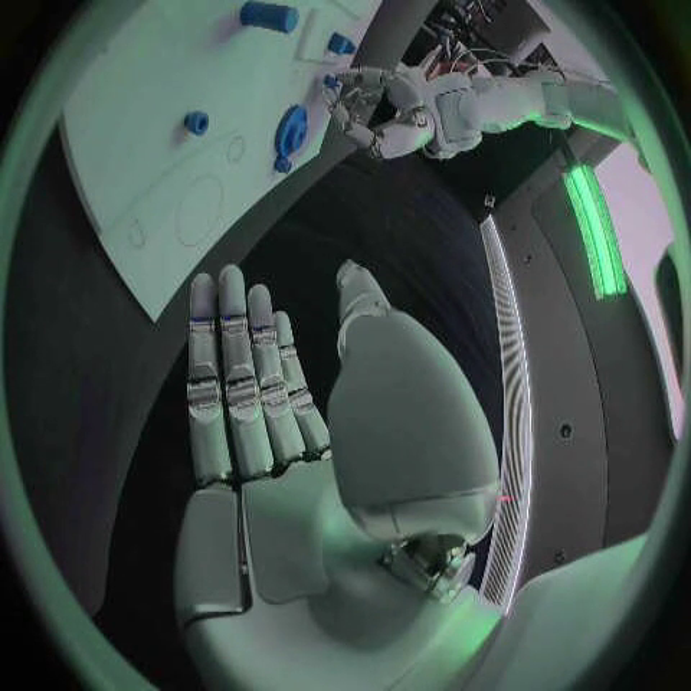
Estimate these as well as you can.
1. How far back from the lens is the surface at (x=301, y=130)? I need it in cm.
20.0
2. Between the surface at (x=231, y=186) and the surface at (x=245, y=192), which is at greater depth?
surface at (x=245, y=192)
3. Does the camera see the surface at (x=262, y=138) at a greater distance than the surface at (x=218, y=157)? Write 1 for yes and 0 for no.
1
